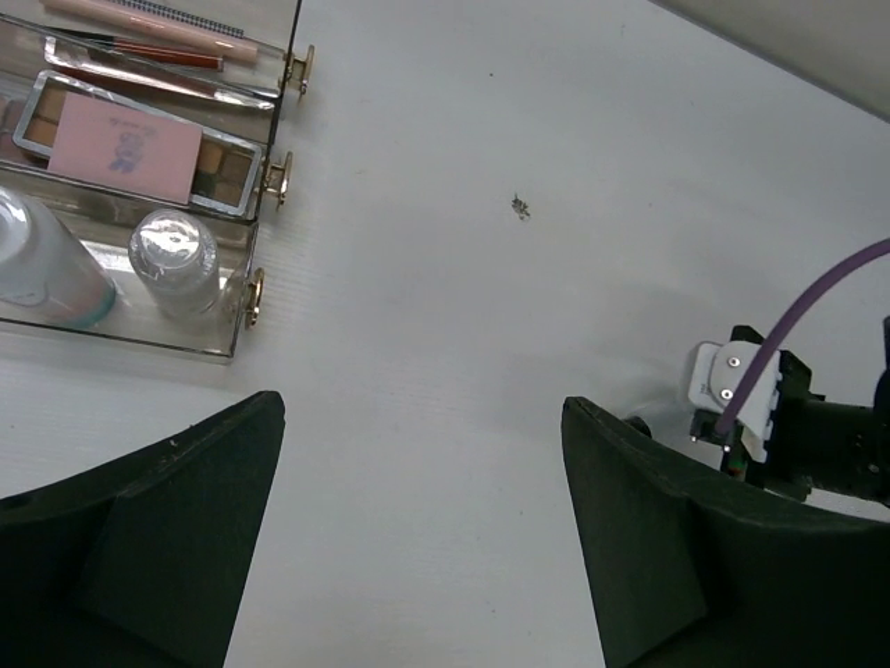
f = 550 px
Query: If we cropped this photo down to only its right half, would the brown-toned eyeshadow palette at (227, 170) still be in it?
Result: no
Query: Which side of the image has the brown-toned eyeshadow palette in it, right or left?
Result: left
Query: A puck slides from the bottle at (174, 253) horizontally toward the right border of the image. Will it go over the image's central vertical line?
Result: yes
Query: If the right half of the photo were blacked out, could you still see the bottle at (174, 253)?
Result: yes
